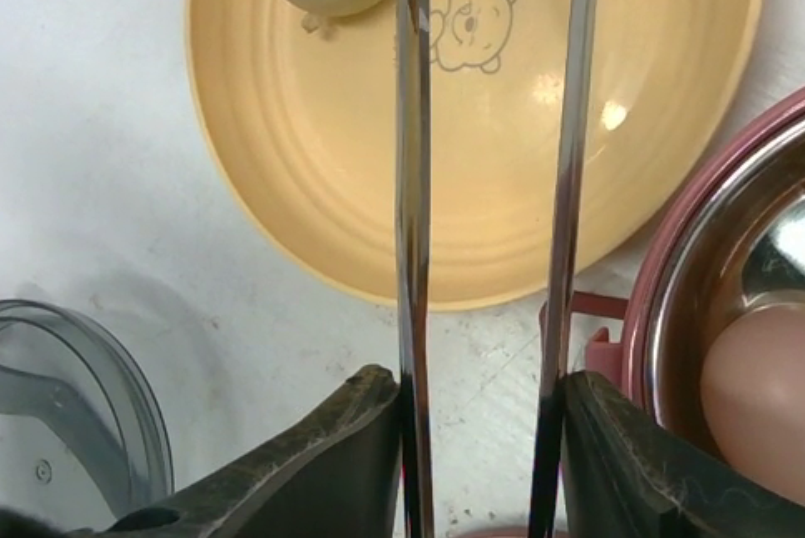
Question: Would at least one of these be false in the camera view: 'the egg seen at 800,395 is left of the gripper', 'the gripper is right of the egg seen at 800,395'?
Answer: Yes.

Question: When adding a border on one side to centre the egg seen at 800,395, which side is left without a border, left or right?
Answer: Left.

